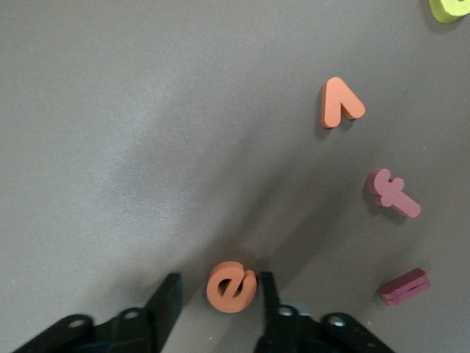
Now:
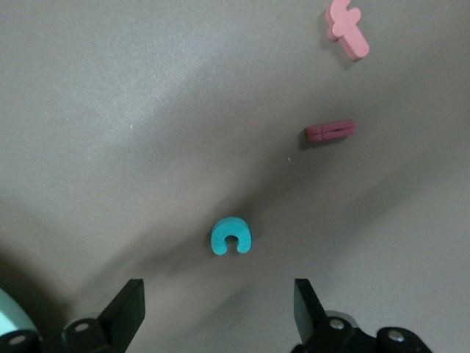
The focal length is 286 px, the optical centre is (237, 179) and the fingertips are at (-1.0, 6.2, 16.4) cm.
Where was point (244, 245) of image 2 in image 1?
out of view
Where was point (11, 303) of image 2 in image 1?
out of view
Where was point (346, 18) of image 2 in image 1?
[390, 188]
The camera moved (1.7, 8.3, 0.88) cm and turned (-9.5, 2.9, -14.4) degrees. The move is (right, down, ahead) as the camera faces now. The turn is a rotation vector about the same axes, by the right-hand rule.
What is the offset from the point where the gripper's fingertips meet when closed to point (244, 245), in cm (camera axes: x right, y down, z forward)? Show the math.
Same point in image 1: out of view, so can't triangulate
Depth ≈ 17.3 cm
Right of the camera = (x - centre x) · depth / focal length = (244 - 237) · 17.3 / 286 = 0.4 cm
Down from the camera = (y - centre y) · depth / focal length = (245 - 179) · 17.3 / 286 = 4.0 cm
Offset = (right, down, depth) - fingertips = (0.4, 4.0, 17.3) - (-1.0, 6.2, 16.4) = (1.4, -2.2, 0.9) cm
Between the fingers? no
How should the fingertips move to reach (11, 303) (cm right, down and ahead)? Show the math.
Same point in image 1: out of view, so can't triangulate
Depth ≈ 15.1 cm
Right of the camera ≈ -12.1 cm
Down from the camera ≈ 6.6 cm
Offset = (right, down, depth) - fingertips = (-12.1, 6.6, 15.1) - (-1.0, 6.2, 16.4) = (-11.1, 0.4, -1.3) cm
Between the fingers? no
